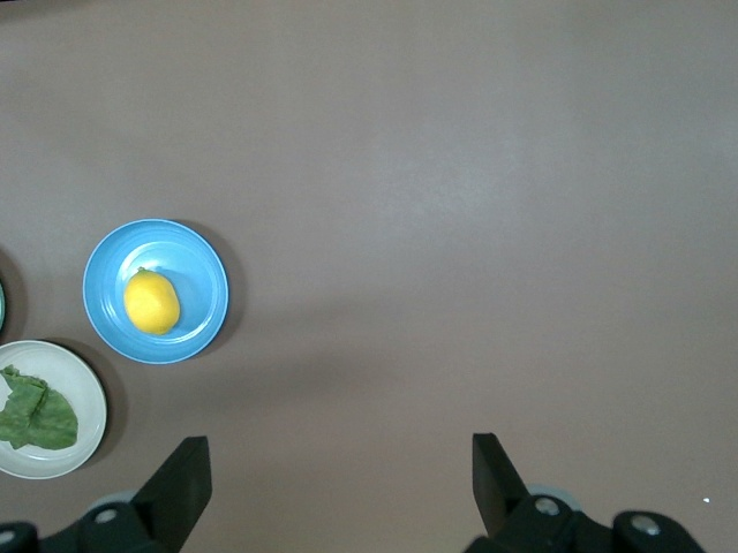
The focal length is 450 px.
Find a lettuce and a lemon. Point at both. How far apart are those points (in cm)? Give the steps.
Lettuce: at (36, 413), depth ≈ 62.8 cm
Lemon: at (151, 302), depth ≈ 56.4 cm
Offset in the image plane ≈ 25.4 cm
Depth offset = 62.8 − 56.4 = 6.4 cm
Straight-line distance = √(offset in the image plane² + depth offset²) = √(25.4² + 6.4²) = 26.2 cm
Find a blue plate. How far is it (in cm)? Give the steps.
Position in the image: (190, 259)
Edges: (82, 292), (228, 292)
Apparent span = 228 − 82 = 146 px
True span ≈ 19.9 cm
Depth = focal length × true span ÷ apparent span = 450 × 19.9 ÷ 146 = 61.3 cm
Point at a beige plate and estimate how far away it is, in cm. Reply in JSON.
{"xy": [69, 375], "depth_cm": 62.5}
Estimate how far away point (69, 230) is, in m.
0.619
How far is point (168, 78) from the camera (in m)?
0.601
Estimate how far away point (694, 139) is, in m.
0.601
